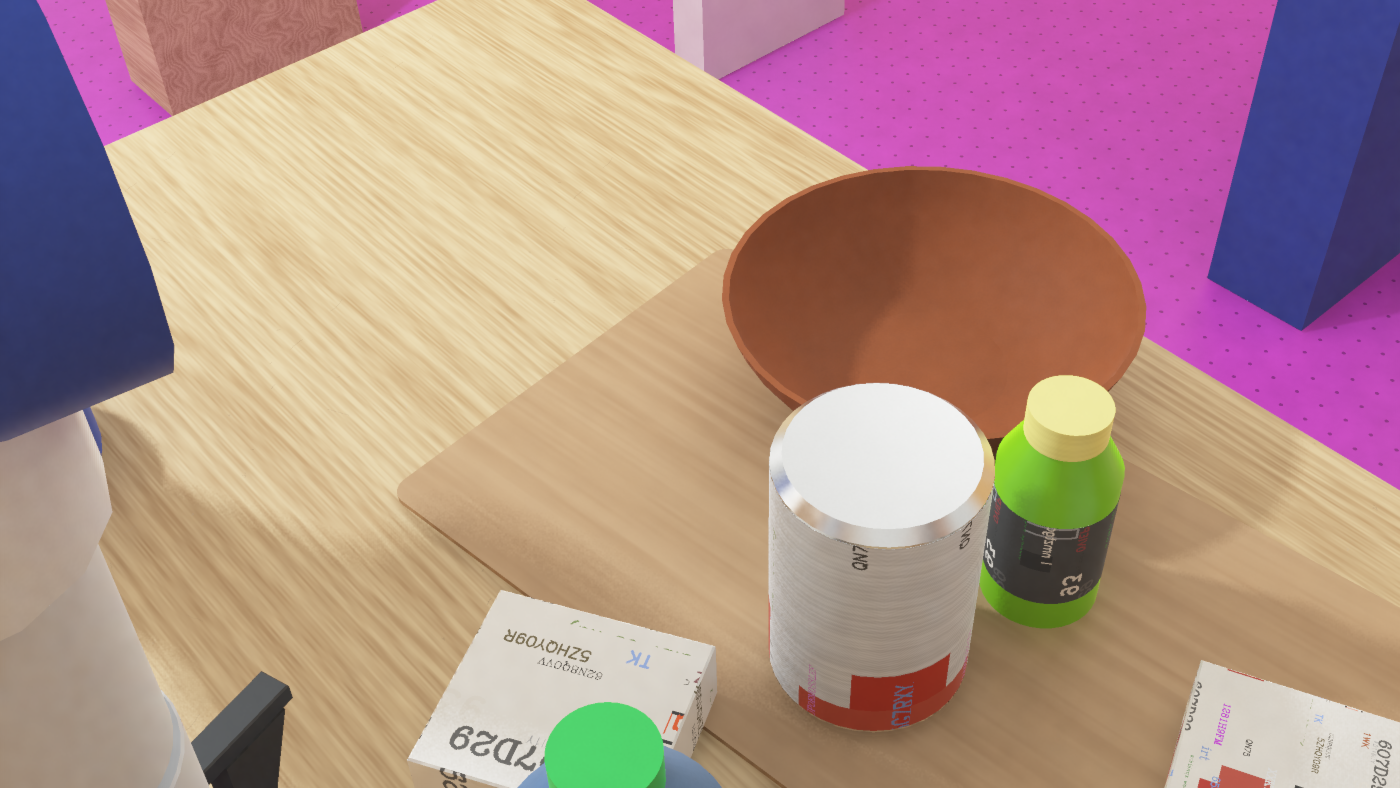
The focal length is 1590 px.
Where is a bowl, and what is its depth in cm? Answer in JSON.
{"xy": [932, 291], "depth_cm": 73.5}
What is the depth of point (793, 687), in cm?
57.1
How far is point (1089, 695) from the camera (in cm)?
58.0
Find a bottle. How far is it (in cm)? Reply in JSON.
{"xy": [1053, 505], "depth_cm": 55.6}
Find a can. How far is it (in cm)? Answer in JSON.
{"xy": [875, 553], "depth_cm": 49.8}
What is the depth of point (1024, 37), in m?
2.629
